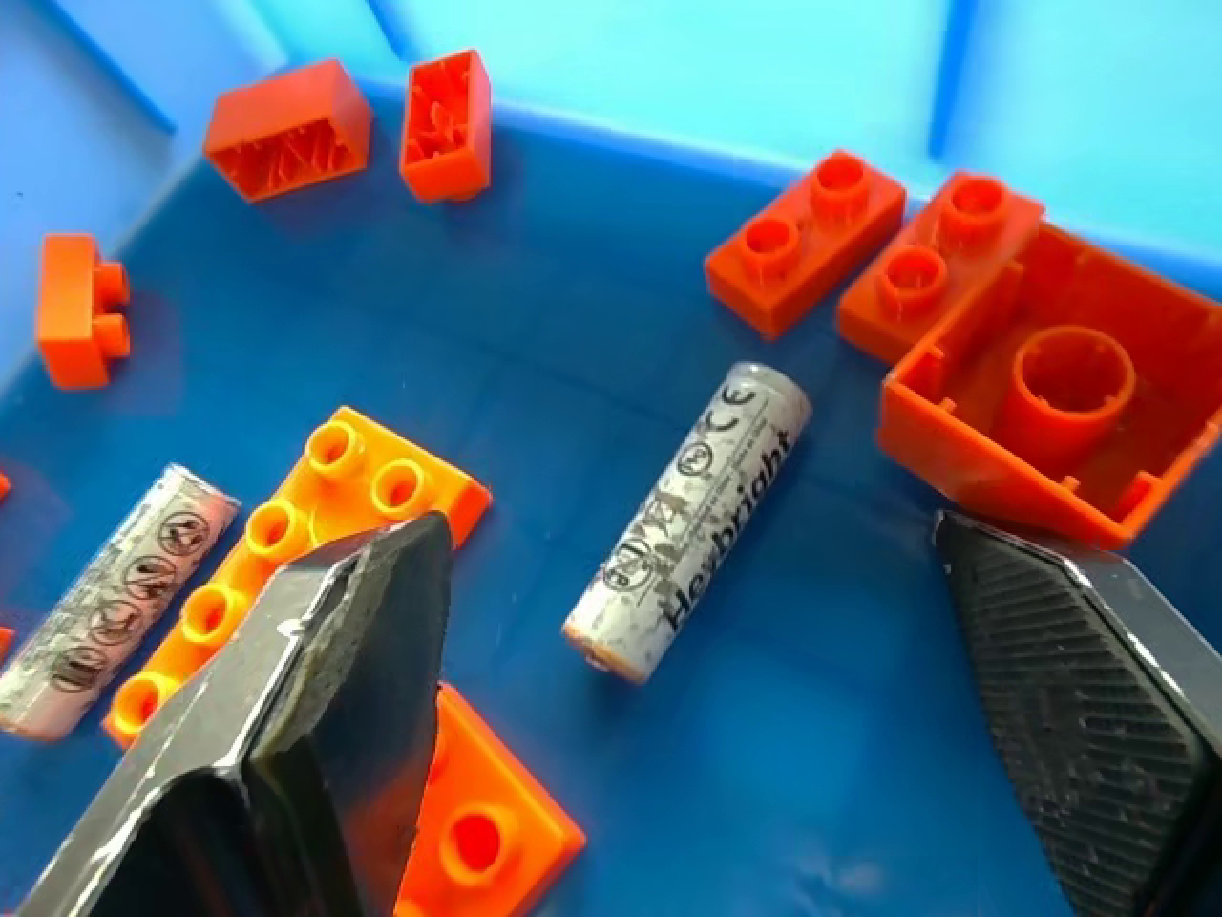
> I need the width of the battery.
14 mm
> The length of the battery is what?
48 mm
